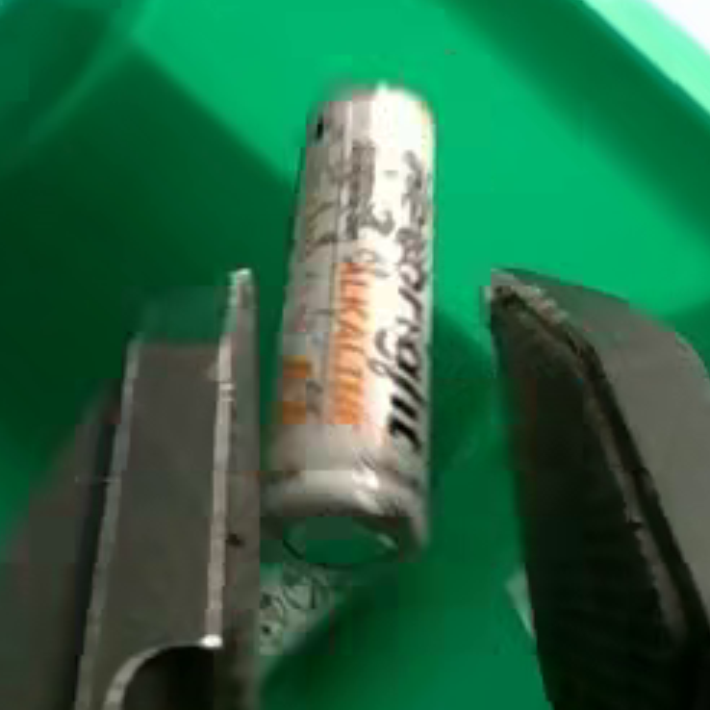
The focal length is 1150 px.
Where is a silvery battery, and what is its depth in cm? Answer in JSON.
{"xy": [350, 440], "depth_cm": 9.6}
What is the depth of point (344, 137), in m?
0.130
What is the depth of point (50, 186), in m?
0.200
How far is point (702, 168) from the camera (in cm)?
16.6
